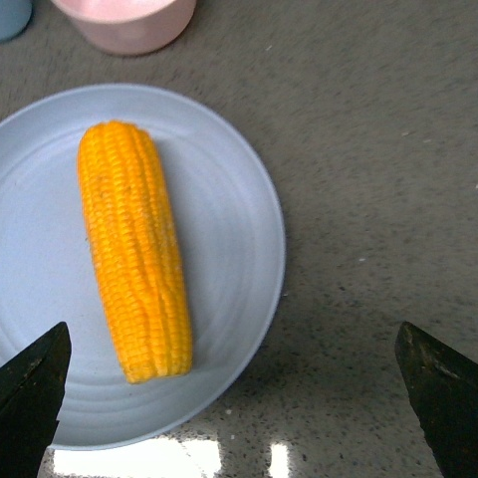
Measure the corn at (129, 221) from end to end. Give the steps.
Actual size ≈ 14.6 cm
Edge pixels: (110, 122), (159, 376)
Size in pixels = √((159 − 110)² + (376 − 122)²) = 259 px
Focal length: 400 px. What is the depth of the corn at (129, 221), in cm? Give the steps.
Depth = focal length × actual size / size in pixels = 400 × 14.6 / 259 = 22.5 cm
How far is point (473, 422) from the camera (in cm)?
7.7
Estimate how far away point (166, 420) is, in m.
0.205
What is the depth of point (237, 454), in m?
0.220
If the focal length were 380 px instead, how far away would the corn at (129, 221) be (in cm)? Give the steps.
Depth = focal length × actual size / size in pixels = 380 × 14.6 / 259 = 21.4 cm
